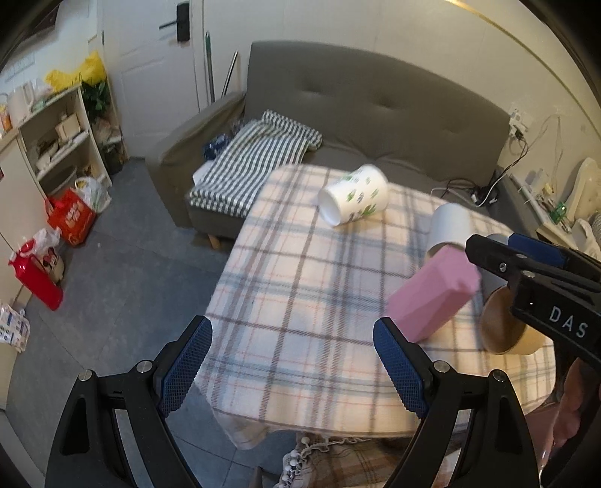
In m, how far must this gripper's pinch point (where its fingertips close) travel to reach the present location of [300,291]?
0.114

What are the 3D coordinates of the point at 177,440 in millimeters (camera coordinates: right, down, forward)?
(-362, 580, 489)

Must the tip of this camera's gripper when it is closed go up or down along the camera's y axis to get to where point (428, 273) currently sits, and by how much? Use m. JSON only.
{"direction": "up", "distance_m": 0.021}

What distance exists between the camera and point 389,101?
678 mm

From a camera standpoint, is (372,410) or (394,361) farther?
(372,410)

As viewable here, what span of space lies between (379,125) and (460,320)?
0.808m

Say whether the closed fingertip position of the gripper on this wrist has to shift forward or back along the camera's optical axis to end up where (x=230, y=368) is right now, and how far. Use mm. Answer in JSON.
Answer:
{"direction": "forward", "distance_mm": 58}

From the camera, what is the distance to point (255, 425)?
0.205m

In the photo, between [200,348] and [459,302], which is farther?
[459,302]

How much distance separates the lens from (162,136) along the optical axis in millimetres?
1194

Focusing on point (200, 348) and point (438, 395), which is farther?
point (200, 348)

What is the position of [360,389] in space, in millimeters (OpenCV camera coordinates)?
(63, 122, 183)

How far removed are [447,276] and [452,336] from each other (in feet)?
0.399

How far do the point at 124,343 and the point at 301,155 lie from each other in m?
0.923

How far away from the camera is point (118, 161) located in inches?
50.34

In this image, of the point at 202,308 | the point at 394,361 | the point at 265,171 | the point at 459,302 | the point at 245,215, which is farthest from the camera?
the point at 202,308

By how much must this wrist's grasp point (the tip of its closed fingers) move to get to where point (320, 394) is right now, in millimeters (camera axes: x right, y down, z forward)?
(26, 88, 49)

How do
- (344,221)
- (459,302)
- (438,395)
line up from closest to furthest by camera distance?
(438,395)
(459,302)
(344,221)

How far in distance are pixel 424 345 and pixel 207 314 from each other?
234 mm

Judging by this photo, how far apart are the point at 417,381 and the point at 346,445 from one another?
8.89 inches

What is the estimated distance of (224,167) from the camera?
0.666m

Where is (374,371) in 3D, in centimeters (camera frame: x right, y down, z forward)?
(7.9, 11.0, 19.3)

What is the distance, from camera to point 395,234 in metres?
0.308

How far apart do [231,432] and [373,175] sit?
35.3 cm

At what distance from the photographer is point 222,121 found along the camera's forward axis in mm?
769

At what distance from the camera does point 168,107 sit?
1016 millimetres

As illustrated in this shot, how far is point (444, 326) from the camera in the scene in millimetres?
222
